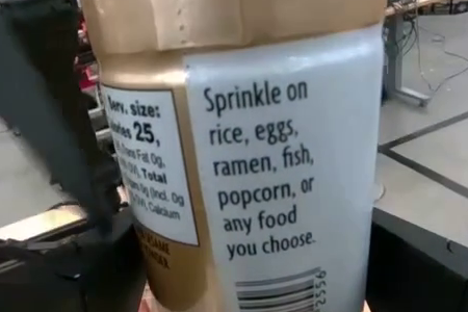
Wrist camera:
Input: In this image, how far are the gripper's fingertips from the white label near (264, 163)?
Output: 5.2 centimetres away.
